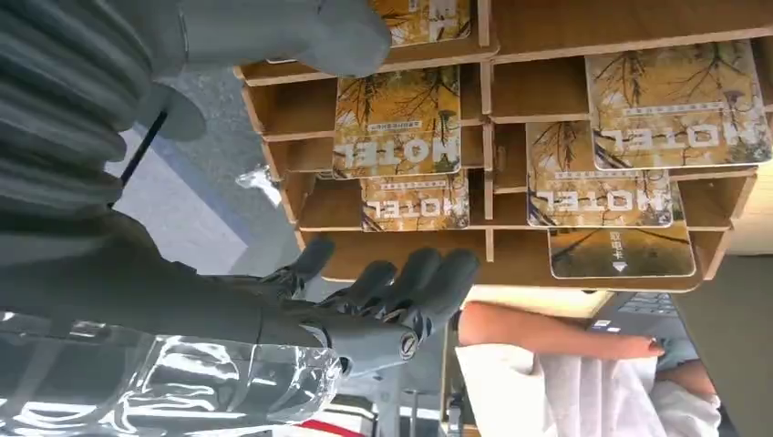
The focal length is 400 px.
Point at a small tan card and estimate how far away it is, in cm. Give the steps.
Location: (417, 202)
Endpoints: (363, 204), (467, 199)
Span in pixels = √((467 - 363)² + (204 - 199)²) = 104 px
Physical span ≈ 5.1 cm
Distance from the camera = focal length · physical span / span in pixels = 400 · 5.1 / 104 = 19.6 cm
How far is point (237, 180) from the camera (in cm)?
163.0
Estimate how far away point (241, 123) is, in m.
1.382
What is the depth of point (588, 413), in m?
0.595
